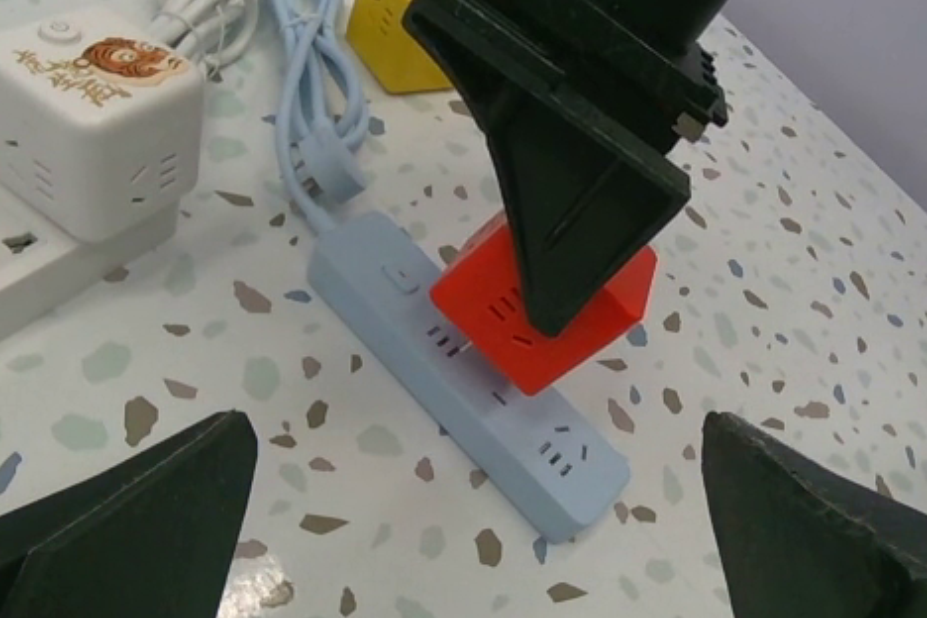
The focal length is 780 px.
Turning the photo 90 degrees so its right edge becomes the bottom, would the white cube at column 80, row 115 be above or below the gripper? Answer in JSON.
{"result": "above"}
If the two objects switched spots, which would shift left in the camera's view, the blue power strip at column 535, row 452 or the white cube at column 80, row 115? Answer in JSON.
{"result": "the blue power strip"}
Scanning the photo from top to bottom, do you reach the white cube at column 80, row 115 after the blue power strip at column 535, row 452? Answer in JSON.
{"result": "no"}
